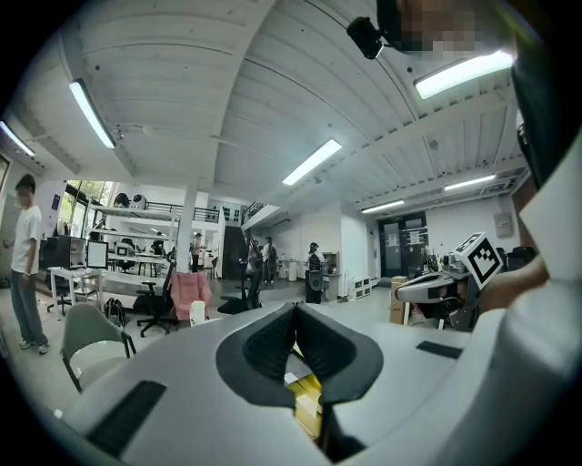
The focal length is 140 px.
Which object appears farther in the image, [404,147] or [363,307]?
[363,307]

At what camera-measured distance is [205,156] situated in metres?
2.060

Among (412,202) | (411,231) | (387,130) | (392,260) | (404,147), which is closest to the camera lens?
(387,130)

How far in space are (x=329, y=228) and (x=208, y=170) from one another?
11.237 ft

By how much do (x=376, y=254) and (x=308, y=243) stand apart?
2.819 metres

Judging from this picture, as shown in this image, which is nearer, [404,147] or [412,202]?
[404,147]

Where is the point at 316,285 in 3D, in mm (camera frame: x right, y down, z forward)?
(612, 1289, 3244)

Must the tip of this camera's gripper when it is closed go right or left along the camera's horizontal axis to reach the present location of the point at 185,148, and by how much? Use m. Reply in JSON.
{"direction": "left", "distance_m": 1.861}

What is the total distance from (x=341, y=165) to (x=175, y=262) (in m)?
3.298

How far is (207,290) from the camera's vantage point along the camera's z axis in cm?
197.1

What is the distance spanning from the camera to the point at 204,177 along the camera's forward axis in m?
2.723

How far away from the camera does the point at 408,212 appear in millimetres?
3947

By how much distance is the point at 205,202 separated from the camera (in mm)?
7474

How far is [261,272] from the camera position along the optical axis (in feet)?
6.430

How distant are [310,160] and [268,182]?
159.5 cm

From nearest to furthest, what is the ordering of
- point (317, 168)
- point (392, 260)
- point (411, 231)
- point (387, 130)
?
point (387, 130) → point (317, 168) → point (411, 231) → point (392, 260)

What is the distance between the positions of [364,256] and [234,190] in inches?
171.62

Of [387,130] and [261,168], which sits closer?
[387,130]

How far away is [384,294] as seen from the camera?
3.506 metres

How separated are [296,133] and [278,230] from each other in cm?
457.2

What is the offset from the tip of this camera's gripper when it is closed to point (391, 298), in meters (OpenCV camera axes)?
(1.411, 0.887, 1.492)

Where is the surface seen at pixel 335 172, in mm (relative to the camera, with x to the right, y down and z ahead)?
(832, -1183, 2472)

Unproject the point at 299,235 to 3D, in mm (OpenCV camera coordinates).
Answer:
(276, 73, 5051)

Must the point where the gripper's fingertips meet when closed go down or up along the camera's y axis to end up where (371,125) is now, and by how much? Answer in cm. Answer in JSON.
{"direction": "up", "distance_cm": 152.8}

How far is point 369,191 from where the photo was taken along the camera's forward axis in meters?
3.327

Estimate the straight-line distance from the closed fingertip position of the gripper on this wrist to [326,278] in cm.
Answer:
395.1

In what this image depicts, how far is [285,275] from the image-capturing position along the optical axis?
5.093m
